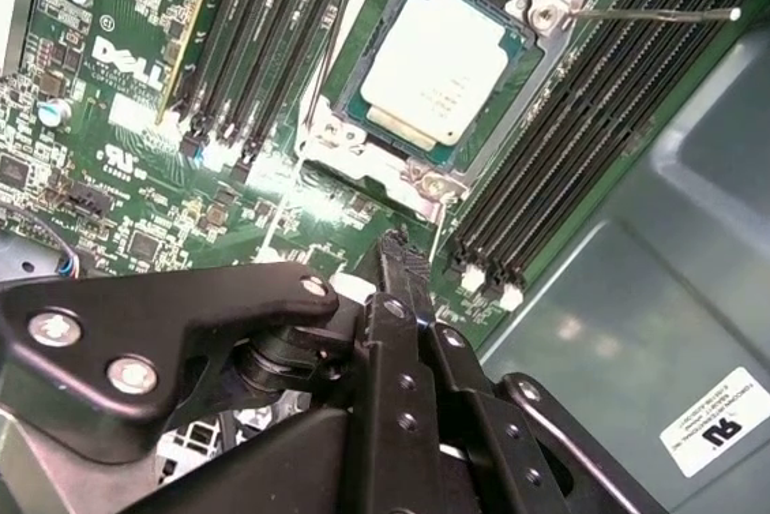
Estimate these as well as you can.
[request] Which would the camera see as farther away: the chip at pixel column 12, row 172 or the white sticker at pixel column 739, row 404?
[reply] The chip.
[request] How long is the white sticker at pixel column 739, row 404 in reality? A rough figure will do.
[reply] About 3 cm.
